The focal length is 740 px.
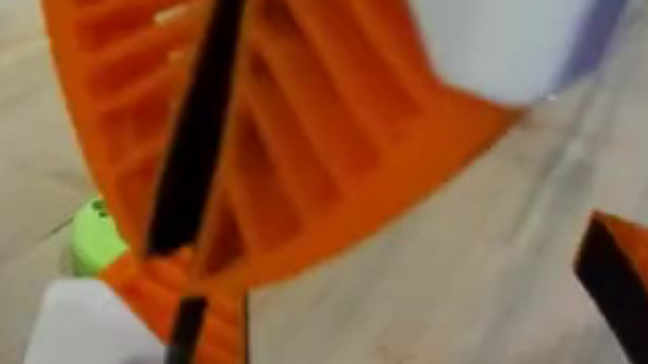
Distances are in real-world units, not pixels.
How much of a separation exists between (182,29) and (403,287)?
0.32m

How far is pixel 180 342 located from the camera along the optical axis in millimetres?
131

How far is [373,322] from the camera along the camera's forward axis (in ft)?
1.32

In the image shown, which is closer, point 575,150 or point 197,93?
point 197,93

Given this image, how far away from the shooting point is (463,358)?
389 mm

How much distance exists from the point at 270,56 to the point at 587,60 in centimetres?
4.5

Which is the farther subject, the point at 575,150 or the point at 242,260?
the point at 575,150

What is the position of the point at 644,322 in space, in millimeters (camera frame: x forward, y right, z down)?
(149, 60, 27)

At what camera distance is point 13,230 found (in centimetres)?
42.1

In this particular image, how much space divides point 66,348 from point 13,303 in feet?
0.96

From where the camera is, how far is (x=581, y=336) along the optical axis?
41.5 cm

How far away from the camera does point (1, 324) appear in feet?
1.19

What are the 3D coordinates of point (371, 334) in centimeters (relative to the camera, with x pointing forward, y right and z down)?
(39.4, 2.4, 8.0)

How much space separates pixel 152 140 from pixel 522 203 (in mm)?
409

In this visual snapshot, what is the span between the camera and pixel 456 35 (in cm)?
9.4

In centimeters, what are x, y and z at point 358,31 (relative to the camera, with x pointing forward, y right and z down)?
(11.1, 0.5, -2.2)

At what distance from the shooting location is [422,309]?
414 millimetres

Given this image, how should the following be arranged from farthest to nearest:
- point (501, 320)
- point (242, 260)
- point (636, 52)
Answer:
point (636, 52) → point (501, 320) → point (242, 260)

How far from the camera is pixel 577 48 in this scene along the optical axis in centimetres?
9.1

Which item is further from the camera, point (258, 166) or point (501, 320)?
point (501, 320)

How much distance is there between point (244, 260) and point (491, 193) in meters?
0.41

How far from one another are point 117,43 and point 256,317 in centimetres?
27.6

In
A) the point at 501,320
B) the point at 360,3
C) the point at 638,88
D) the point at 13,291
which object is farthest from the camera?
the point at 638,88
